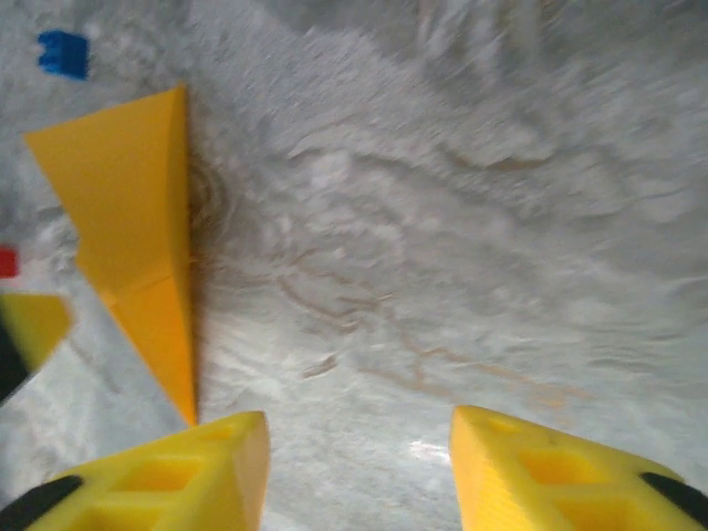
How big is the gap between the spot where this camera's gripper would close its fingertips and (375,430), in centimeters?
10.3

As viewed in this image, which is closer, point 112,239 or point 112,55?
point 112,239

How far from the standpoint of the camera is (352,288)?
0.630ft

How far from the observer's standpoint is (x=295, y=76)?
204mm

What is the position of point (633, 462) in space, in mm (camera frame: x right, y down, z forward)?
(43, 30, 66)

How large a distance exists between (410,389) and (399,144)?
10.0cm

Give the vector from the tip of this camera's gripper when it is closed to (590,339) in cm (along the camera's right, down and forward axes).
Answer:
(7.3, -1.2, 4.2)

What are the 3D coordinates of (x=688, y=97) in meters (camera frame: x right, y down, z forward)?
(0.091, -0.046, 0.117)

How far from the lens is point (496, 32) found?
0.482 feet

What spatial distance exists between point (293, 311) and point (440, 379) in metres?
0.082

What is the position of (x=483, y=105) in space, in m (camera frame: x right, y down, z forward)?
(0.045, -0.056, 0.151)

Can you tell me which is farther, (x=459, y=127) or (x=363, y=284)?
(x=363, y=284)

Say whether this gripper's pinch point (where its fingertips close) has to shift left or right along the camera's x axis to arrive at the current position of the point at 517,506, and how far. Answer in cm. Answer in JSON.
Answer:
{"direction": "right", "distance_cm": 2.1}

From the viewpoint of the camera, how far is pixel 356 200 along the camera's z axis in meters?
0.188

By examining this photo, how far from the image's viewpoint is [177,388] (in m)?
0.273

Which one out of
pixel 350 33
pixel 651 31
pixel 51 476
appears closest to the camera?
pixel 651 31

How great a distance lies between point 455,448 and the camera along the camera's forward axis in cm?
9.2

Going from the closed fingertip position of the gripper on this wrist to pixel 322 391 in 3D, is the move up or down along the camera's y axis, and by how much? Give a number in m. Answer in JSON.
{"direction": "down", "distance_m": 0.025}

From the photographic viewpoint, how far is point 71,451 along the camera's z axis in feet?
1.360

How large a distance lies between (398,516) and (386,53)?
19.4cm

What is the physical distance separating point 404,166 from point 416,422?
104 millimetres

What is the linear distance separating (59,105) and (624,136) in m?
0.436

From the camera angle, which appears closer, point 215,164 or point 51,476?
point 215,164

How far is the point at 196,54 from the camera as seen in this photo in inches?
9.89

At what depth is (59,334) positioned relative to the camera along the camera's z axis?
191mm

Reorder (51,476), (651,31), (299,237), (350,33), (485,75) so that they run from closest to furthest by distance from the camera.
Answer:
(651,31) → (485,75) → (350,33) → (299,237) → (51,476)

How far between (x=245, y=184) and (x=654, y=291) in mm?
189
